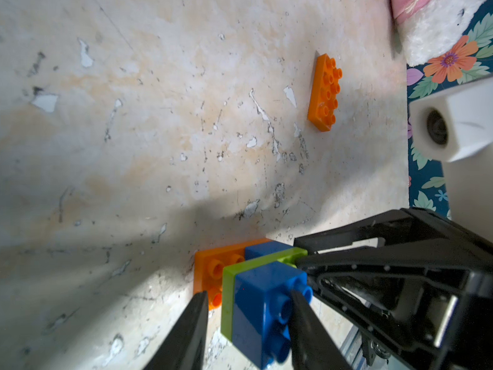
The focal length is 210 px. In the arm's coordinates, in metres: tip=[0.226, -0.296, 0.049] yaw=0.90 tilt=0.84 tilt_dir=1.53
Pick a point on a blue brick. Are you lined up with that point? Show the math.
Blue brick: pixel (263, 249)
Spot straight below the gripper: (249, 302)
Offset right in the image ≈ 0.027 m
Offset up in the image ≈ 0.013 m
Image right, in the arm's axes = (cos(yaw), sin(yaw)) = (cos(0.90), sin(0.90)) = (0.622, 0.783)
Image up, in the arm's axes = (-sin(yaw), cos(yaw)) = (-0.783, 0.622)
Move = offset right * image right + offset up * image up = 0.027 * (0.622, 0.783) + 0.013 * (-0.783, 0.622) = (0.007, 0.029) m
Goal = tip + move = (0.226, -0.296) + (0.007, 0.029) = (0.233, -0.267) m
Distance to move = sqrt(0.007^2 + 0.029^2) = 0.030 m
Lined up (within 0.02 m)? 0.030 >= 0.02, so no
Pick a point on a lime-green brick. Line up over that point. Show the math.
Lime-green brick: pixel (288, 256)
Spot straight below the gripper: (249, 302)
Offset right in the image ≈ 0.033 m
Offset up in the image ≈ 0.011 m
Image right, in the arm's axes = (cos(yaw), sin(yaw)) = (cos(0.90), sin(0.90)) = (0.622, 0.783)
Image up, in the arm's axes = (-sin(yaw), cos(yaw)) = (-0.783, 0.622)
Move = offset right * image right + offset up * image up = 0.033 * (0.622, 0.783) + 0.011 * (-0.783, 0.622) = (0.012, 0.033) m
Goal = tip + move = (0.226, -0.296) + (0.012, 0.033) = (0.238, -0.263) m
Distance to move = sqrt(0.012^2 + 0.033^2) = 0.035 m
Lined up already (within 0.02 m)? 0.035 >= 0.02, so no
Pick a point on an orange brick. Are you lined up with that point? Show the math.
Orange brick: pixel (327, 74)
Spot straight below the gripper: (249, 302)
Offset right in the image ≈ 0.116 m
Offset up in the image ≈ 0.142 m
Image right, in the arm's axes = (cos(yaw), sin(yaw)) = (cos(0.90), sin(0.90)) = (0.622, 0.783)
Image up, in the arm's axes = (-sin(yaw), cos(yaw)) = (-0.783, 0.622)
Move = offset right * image right + offset up * image up = 0.116 * (0.622, 0.783) + 0.142 * (-0.783, 0.622) = (-0.039, 0.179) m
Goal = tip + move = (0.226, -0.296) + (-0.039, 0.179) = (0.187, -0.117) m
Distance to move = sqrt((-0.039)^2 + 0.179^2) = 0.183 m
Lined up (within 0.02 m)? 0.183 >= 0.02, so no
